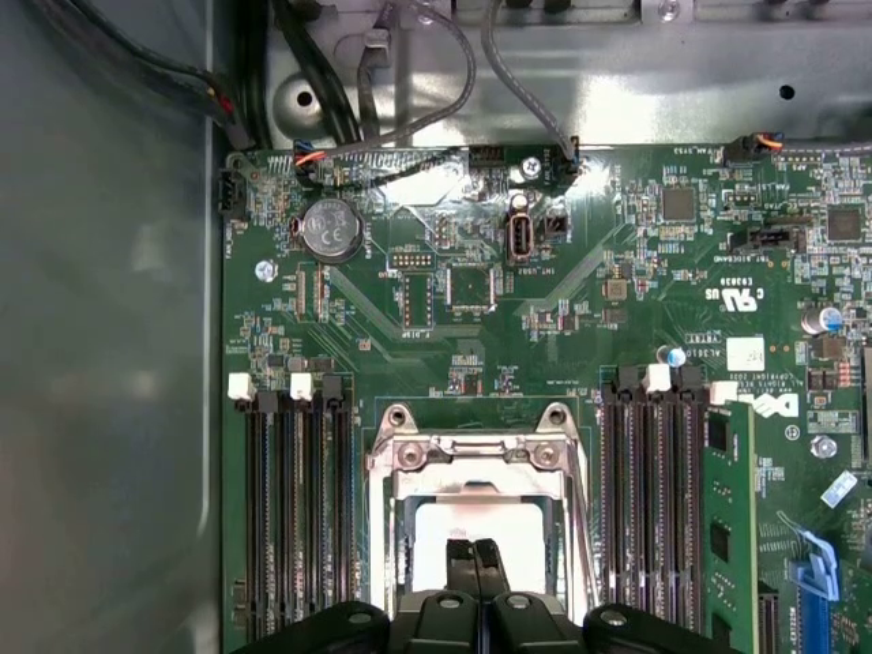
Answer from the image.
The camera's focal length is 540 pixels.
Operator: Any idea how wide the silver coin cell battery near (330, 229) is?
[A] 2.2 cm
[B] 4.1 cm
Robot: A
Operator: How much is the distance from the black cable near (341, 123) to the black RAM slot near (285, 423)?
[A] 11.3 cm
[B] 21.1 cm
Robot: A
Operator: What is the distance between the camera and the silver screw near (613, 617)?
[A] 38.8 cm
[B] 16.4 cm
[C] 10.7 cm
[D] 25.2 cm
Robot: C
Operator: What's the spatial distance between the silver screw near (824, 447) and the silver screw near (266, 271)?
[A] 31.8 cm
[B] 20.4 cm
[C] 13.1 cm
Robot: B
